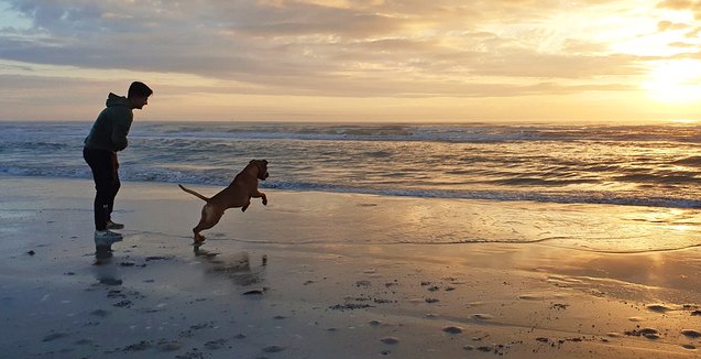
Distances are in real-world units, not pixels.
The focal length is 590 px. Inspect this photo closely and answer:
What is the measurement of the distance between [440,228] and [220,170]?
32.7ft

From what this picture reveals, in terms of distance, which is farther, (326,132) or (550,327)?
(326,132)

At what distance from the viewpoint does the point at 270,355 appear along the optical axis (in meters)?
3.27

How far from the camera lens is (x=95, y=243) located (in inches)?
252

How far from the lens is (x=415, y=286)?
4612 mm

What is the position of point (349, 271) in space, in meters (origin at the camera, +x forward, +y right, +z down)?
(5.15, -0.01, 0.80)

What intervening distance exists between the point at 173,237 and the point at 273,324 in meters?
3.40

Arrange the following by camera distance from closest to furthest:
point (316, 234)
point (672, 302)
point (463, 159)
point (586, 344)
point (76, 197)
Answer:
point (586, 344)
point (672, 302)
point (316, 234)
point (76, 197)
point (463, 159)

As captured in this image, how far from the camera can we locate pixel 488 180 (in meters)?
13.1

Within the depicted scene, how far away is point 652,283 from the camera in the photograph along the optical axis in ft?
15.4

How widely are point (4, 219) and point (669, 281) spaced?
789 centimetres

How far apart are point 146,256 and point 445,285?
298 cm

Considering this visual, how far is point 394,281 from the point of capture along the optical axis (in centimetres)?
480

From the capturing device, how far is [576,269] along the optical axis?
5166 mm

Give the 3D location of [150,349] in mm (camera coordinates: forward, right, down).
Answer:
(3346, -1121, 952)

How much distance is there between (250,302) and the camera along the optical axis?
427cm

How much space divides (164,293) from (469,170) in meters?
11.6

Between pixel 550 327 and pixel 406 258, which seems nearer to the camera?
pixel 550 327

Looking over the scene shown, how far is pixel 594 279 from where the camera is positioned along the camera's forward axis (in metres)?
4.84

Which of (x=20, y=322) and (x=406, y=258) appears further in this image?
(x=406, y=258)

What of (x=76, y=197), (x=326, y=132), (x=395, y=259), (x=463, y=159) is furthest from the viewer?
(x=326, y=132)

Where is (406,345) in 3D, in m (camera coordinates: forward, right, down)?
(3.39, 0.32, 0.95)

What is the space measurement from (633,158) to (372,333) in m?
16.2
